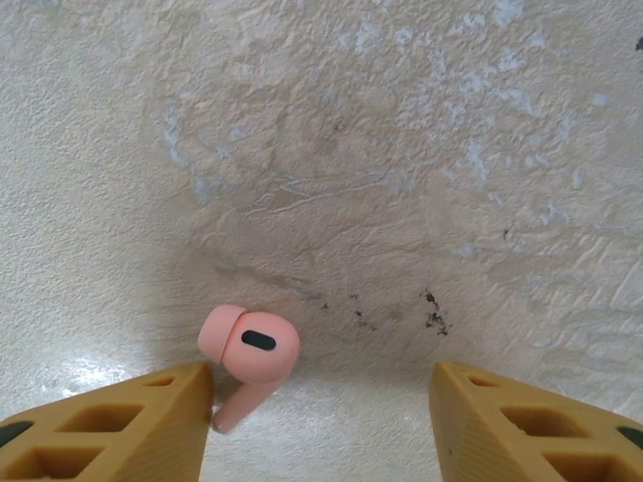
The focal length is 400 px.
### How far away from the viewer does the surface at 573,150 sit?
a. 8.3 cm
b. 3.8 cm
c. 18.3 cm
a

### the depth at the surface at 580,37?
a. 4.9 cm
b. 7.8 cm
b

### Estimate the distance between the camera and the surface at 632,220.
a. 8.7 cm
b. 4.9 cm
a

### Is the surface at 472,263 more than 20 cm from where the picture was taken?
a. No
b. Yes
a

